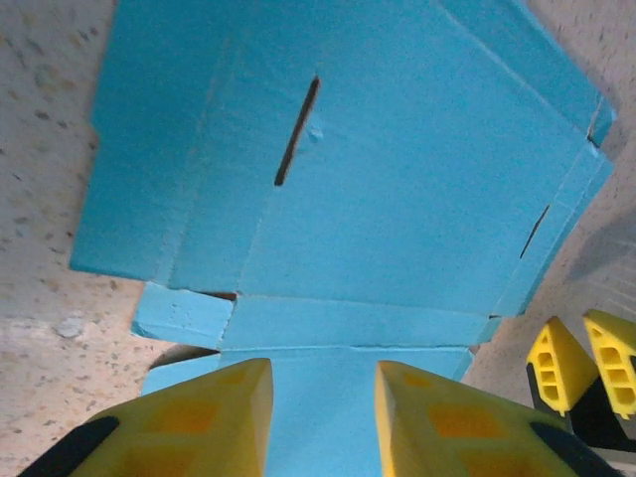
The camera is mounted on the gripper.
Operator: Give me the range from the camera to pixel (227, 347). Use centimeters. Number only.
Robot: 16.8
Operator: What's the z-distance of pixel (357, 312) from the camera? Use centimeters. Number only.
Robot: 20.3
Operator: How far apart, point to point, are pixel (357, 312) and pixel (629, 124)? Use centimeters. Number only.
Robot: 24.6
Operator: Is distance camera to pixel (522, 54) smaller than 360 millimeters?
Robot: yes
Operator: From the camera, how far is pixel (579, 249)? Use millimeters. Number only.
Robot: 319
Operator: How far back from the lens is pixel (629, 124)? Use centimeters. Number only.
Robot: 27.4
